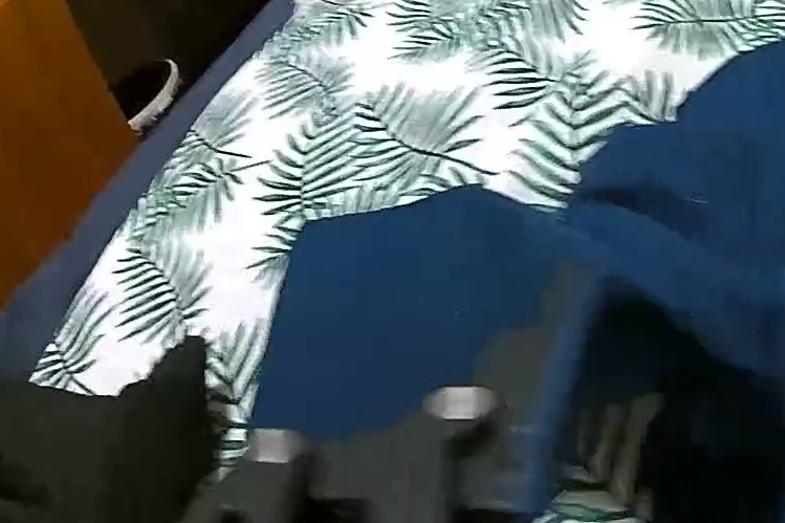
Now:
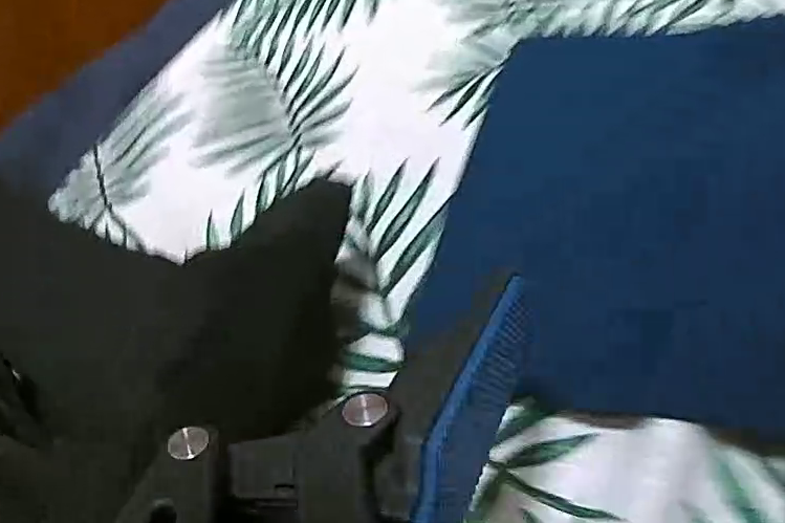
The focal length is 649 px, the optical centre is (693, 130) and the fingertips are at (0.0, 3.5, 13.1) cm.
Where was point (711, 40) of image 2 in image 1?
[420, 209]
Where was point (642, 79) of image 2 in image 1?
[378, 245]
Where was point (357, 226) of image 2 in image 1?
[220, 363]
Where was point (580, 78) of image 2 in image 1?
[342, 249]
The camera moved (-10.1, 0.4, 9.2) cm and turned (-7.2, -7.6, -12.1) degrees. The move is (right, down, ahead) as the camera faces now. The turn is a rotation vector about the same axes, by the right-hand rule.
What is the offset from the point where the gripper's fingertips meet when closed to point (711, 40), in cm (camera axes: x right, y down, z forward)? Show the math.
Match in image 1: (420, 209)
Lens distortion: too large to triangulate
Estimated depth ≈ 20.9 cm
Right of the camera = (x - centre x) * depth / focal length = (711 - 693) * 20.9 / 649 = 0.6 cm
Down from the camera = (y - centre y) * depth / focal length = (40 - 130) * 20.9 / 649 = -2.9 cm
Offset = (right, down, depth) - fingertips = (0.6, -2.9, 20.9) - (0.0, 3.5, 13.1) = (0.6, -6.4, 7.8) cm
Between the fingers? no
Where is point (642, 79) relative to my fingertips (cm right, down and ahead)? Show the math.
Match in image 1: (378, 245)
Lens distortion: too large to triangulate
Estimated depth ≈ 20.1 cm
Right of the camera = (x - centre x) * depth / focal length = (642 - 693) * 20.1 / 649 = -1.6 cm
Down from the camera = (y - centre y) * depth / focal length = (79 - 130) * 20.1 / 649 = -1.6 cm
Offset = (right, down, depth) - fingertips = (-1.6, -1.6, 20.1) - (0.0, 3.5, 13.1) = (-1.6, -5.1, 7.0) cm
Between the fingers? no
